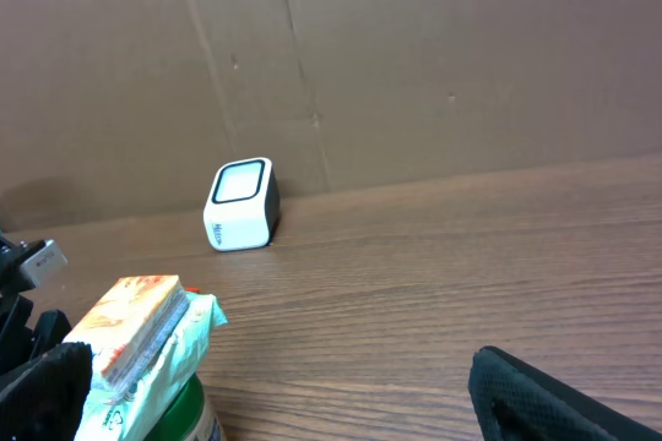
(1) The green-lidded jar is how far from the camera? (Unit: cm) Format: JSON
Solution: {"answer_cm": 23.2}
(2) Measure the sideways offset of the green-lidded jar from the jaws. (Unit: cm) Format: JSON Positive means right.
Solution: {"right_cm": -5.5}
